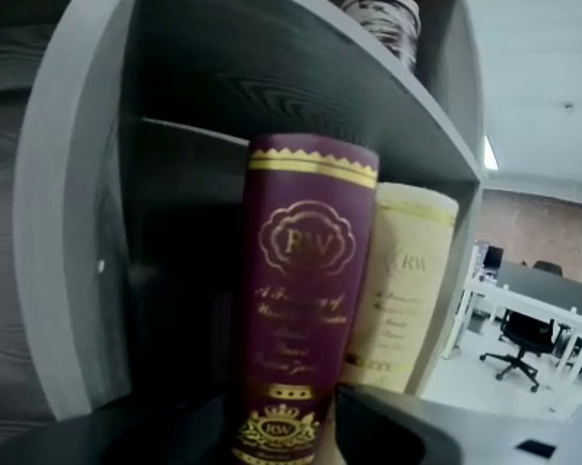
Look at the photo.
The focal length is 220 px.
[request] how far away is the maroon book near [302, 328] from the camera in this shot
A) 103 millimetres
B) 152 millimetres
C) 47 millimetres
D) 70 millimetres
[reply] D
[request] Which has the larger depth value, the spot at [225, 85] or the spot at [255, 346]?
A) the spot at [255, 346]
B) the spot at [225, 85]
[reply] B
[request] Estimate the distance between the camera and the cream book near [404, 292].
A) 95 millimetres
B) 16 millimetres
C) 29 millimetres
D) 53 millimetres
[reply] A
